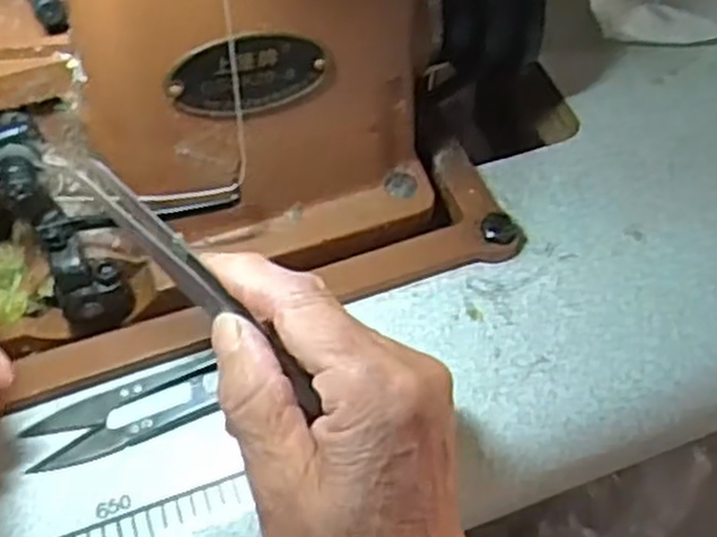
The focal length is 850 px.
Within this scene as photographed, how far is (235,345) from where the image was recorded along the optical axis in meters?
0.26

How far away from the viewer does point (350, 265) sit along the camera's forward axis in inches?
13.69

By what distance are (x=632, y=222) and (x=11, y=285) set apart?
25.6cm

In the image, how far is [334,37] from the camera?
11.54 inches

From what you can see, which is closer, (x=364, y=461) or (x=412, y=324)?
(x=364, y=461)

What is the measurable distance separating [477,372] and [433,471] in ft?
0.26

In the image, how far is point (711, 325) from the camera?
0.33m

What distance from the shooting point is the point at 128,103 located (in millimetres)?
285

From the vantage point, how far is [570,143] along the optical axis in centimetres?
39.1

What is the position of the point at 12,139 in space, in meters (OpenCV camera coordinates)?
(-0.115, -0.043, 0.288)

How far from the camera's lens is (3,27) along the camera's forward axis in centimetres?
29.2

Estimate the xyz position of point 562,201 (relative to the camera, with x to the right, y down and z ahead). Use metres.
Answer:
(0.091, -0.030, 0.372)

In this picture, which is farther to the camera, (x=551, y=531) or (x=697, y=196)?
(x=551, y=531)

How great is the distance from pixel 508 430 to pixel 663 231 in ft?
0.39

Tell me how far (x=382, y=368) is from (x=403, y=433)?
20 mm

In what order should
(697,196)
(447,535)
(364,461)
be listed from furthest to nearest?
(697,196)
(447,535)
(364,461)

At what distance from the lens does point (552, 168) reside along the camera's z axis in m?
0.38

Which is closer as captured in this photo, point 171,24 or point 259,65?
point 171,24

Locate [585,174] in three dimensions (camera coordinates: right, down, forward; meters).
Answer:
(0.103, -0.043, 0.381)

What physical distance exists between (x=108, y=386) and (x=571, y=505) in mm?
626

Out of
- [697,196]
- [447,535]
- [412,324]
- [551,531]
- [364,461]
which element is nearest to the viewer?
[364,461]

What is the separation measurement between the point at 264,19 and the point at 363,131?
70mm

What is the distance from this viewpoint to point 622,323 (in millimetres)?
334
